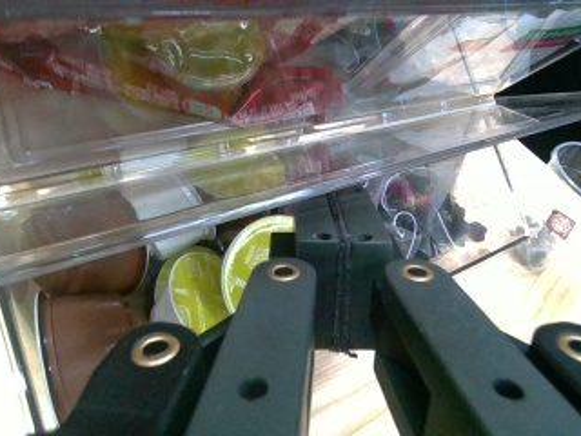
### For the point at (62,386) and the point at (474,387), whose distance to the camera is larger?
point at (62,386)

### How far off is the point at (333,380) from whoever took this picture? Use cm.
23

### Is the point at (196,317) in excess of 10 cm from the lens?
yes

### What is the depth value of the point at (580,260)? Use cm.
34

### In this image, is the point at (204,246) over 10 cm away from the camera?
yes

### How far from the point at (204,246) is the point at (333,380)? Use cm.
11

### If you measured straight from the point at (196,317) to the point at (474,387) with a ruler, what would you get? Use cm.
12

